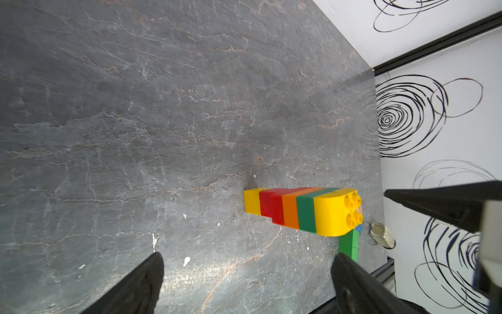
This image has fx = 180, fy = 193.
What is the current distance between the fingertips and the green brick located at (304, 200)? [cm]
9.2cm
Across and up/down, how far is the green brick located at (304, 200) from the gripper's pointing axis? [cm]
right: 5.3cm, then down: 2.1cm
